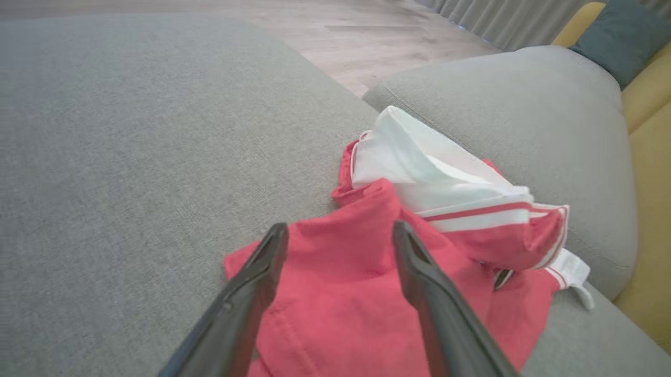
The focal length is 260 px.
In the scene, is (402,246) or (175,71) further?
(175,71)

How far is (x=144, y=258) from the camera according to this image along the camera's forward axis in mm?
143

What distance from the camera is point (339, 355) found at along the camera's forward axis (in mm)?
118

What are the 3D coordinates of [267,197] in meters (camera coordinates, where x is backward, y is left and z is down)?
(-0.188, 0.050, -0.009)

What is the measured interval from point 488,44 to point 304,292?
11.767 ft

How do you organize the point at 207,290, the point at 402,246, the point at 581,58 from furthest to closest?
the point at 581,58 → the point at 207,290 → the point at 402,246

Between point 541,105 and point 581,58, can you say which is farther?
point 581,58

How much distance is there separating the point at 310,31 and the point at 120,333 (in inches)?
68.13

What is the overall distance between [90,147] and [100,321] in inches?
5.12

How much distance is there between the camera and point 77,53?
0.796ft

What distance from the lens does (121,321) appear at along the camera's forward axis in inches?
4.86

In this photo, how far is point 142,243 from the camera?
0.485 feet

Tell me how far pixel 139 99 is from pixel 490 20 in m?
3.692

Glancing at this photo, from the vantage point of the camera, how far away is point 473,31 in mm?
2876

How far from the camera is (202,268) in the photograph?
0.147m

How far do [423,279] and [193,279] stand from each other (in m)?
0.125

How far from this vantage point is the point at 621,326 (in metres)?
0.224

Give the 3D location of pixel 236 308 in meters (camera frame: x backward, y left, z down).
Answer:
(-0.069, 0.026, 0.026)

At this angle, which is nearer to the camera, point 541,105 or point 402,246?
point 402,246

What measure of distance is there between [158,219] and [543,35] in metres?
3.672

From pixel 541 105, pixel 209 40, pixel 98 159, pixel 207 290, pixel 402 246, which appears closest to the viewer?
pixel 402 246

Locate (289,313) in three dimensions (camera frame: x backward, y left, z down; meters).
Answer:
(-0.128, 0.023, 0.051)

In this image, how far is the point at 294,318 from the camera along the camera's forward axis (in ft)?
0.418
